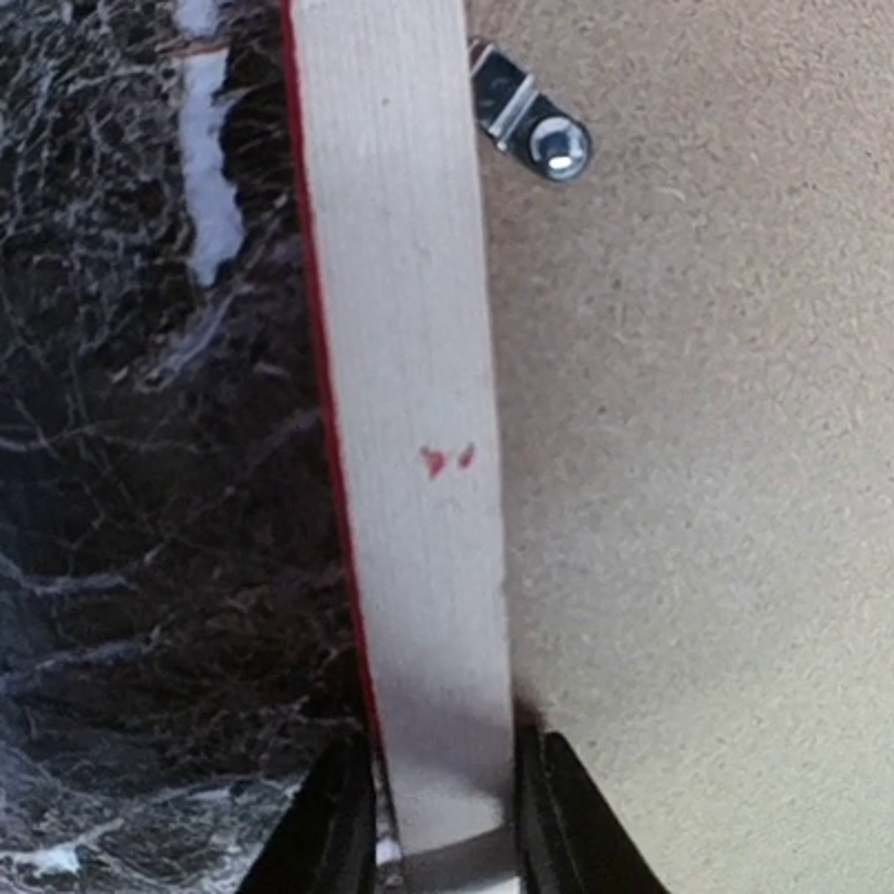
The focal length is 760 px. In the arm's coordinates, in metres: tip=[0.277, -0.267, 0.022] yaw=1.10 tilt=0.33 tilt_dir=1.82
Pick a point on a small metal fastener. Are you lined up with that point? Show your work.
Small metal fastener: at (518, 118)
Spot straight below the gripper: (445, 767)
Error right in the picture ≈ 0.009 m
Error up in the picture ≈ 0.081 m
Picture right, in the arm's axes = (cos(yaw), sin(yaw)) = (cos(1.10), sin(1.10)) = (0.454, 0.891)
Picture up, in the arm's axes = (-sin(yaw), cos(yaw)) = (-0.891, 0.454)
Move = error right × picture right + error up × picture up = 0.009 × (0.454, 0.891) + 0.081 × (-0.891, 0.454) = (-0.068, 0.045) m
New position = tip + move = (0.277, -0.267) + (-0.068, 0.045) = (0.209, -0.222) m
Length of the move = √((-0.068)² + 0.045²) = 0.082 m
Lined up (within 0.02 m)? 0.082 ≥ 0.02, so no
